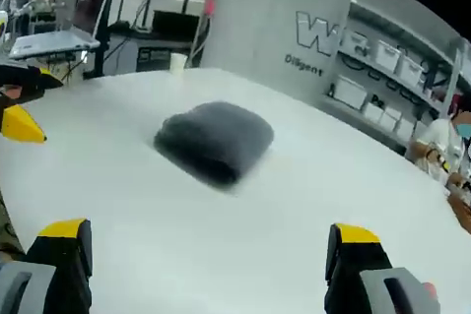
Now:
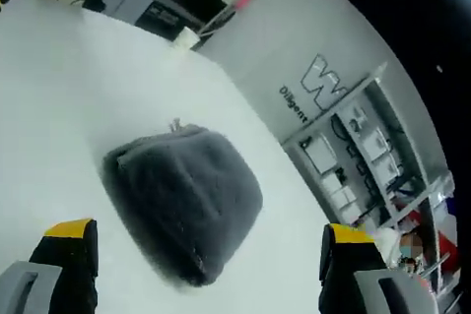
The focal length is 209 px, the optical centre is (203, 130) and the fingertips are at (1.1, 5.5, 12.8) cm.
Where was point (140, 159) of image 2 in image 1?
[171, 125]
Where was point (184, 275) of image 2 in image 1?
[224, 179]
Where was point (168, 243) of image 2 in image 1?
[208, 167]
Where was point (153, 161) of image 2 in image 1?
[179, 123]
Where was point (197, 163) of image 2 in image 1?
[208, 117]
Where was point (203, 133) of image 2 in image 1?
[208, 104]
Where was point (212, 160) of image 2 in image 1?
[219, 114]
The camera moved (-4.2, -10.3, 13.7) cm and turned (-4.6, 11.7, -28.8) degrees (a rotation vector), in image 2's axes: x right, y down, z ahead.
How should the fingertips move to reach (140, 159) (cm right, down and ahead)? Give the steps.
Match in image 1: (171, 125)
Lens distortion: small
Corrected for the turn = (171, 125) rotated by (4.6, -11.7, 28.8) degrees = (138, 81)
Disparity in y = 81 - 159 = -78 px
Pixels from centre = 81 - 130 = -49 px
Depth = (focal length * move down - pixels from centre * move ahead) / disparity = (209 * (-10.3) - (-49) * 13.7) / (-78) = (-2152.7 - (-671.3)) / (-78) = -1481.4 / (-78) = 19.0 cm
Right of the camera ≈ -5.9 cm
Down from the camera ≈ 2.8 cm
From the fingertips = (right, down, depth) - fingertips = (-5.9, 2.8, 19.0) - (1.1, 5.5, 12.8) = (-7.0, -2.7, 6.2) cm
Is that point where the fingertips would close? no
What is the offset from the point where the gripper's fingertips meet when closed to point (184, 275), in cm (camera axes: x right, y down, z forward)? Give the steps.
Match in image 1: (224, 179)
Lens distortion: too large to triangulate
Depth by eye ≈ 16.4 cm
Right of the camera ≈ -1.8 cm
Down from the camera ≈ 13.9 cm
From the fingertips = (right, down, depth) - fingertips = (-1.8, 13.9, 16.4) - (1.1, 5.5, 12.8) = (-2.9, 8.4, 3.6) cm
Is that point where the fingertips would close? no
